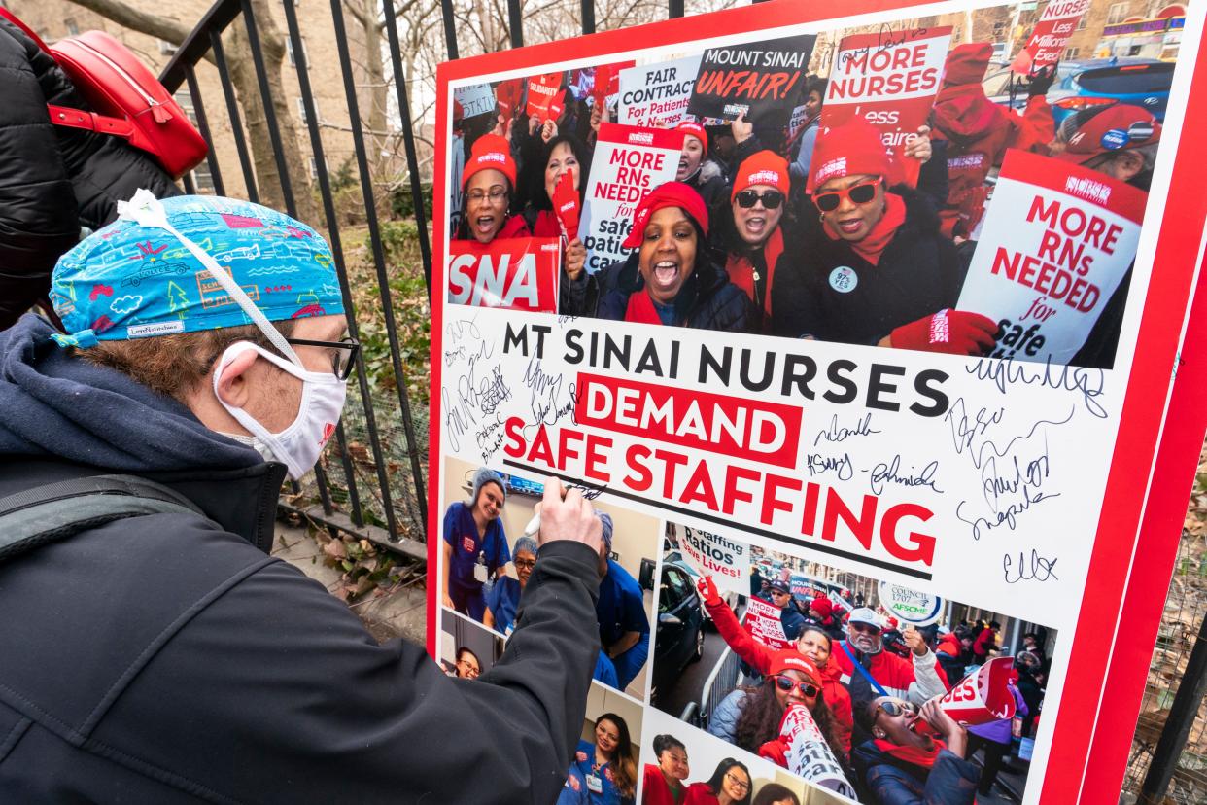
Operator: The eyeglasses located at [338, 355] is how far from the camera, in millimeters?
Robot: 642 millimeters or so.
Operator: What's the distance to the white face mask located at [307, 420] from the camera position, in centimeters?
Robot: Maybe 62.7 centimeters.
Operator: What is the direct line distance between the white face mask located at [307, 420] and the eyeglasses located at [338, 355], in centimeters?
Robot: 5.9 centimeters
